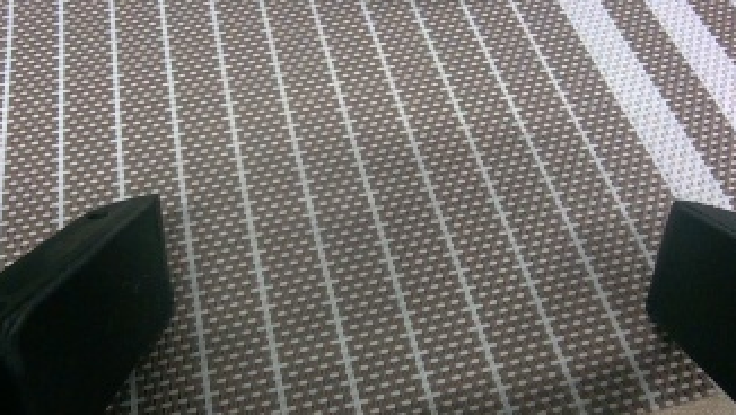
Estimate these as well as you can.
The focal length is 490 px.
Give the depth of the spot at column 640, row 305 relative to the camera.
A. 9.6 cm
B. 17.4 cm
A. 9.6 cm
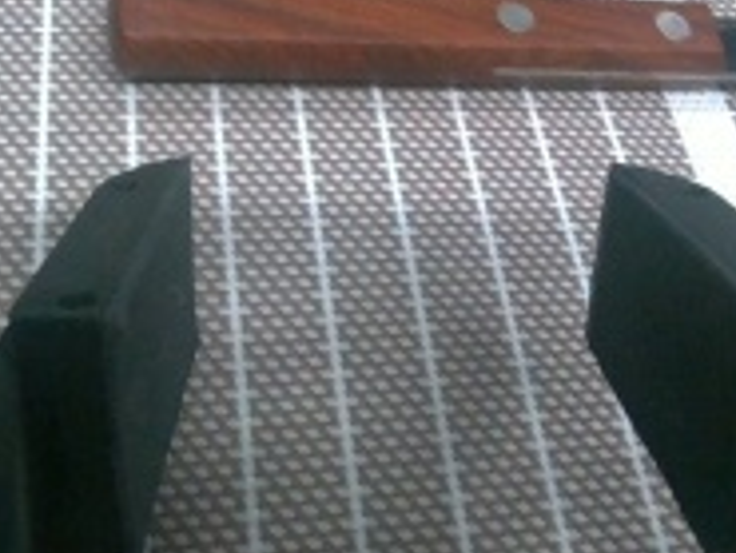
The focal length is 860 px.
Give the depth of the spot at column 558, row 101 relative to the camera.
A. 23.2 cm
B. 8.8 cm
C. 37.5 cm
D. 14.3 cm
D. 14.3 cm
